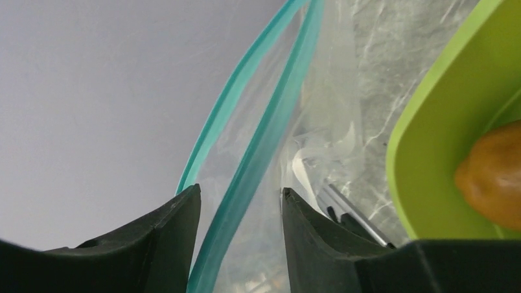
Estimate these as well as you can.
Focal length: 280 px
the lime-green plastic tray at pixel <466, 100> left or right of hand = right
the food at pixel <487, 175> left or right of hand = right
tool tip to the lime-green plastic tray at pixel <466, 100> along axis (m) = 0.047
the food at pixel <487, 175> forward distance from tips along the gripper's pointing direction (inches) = 0.4
